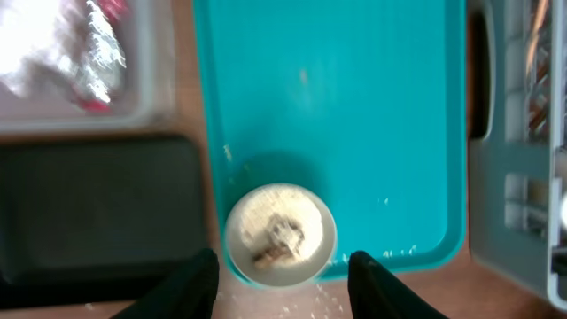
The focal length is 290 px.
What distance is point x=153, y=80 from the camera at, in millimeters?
328 mm
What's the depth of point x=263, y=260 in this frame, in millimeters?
335 mm
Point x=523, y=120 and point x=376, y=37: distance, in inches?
6.9 in
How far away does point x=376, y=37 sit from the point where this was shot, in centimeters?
33.6 cm
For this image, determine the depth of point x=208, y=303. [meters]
0.085 m
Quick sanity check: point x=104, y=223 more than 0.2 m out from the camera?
yep
